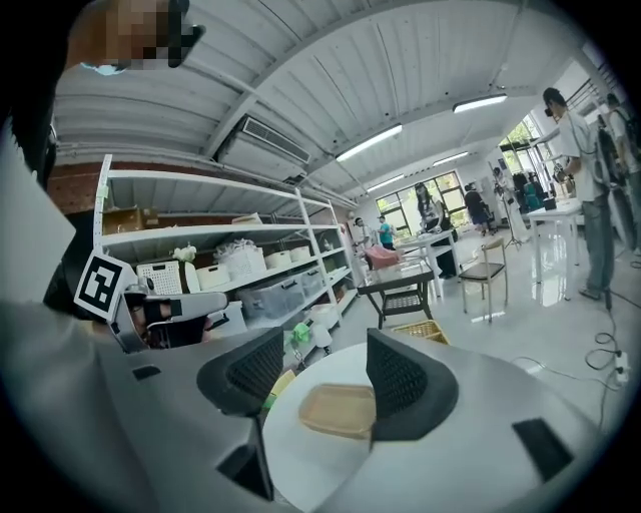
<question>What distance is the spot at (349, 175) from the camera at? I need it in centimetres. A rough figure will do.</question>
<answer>378cm</answer>
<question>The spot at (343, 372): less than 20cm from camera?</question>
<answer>no</answer>
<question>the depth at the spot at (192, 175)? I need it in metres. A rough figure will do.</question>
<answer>0.82m</answer>
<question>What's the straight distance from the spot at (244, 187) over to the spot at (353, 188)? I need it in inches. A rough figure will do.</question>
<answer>145in</answer>
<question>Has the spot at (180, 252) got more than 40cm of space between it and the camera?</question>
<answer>yes</answer>
